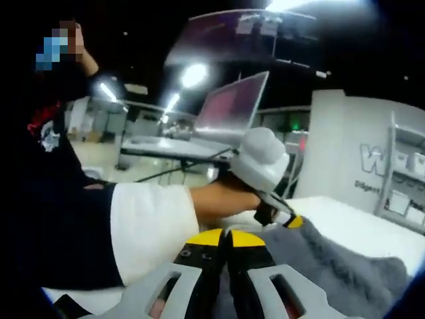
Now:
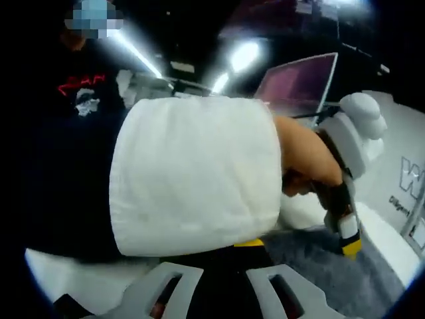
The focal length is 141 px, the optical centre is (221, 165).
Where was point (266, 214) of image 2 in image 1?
[179, 228]
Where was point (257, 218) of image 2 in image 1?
[174, 231]
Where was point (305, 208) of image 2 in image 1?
[248, 216]
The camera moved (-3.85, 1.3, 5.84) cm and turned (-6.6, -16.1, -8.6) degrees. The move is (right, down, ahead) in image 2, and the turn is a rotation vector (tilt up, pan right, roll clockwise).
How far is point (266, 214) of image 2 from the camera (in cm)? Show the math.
In image 1: (179, 228)
Lens distortion: too large to triangulate
Depth by eye ≈ 7.6 cm
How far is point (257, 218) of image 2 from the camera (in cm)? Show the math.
In image 1: (174, 231)
Lens distortion: too large to triangulate
Depth by eye ≈ 7.5 cm
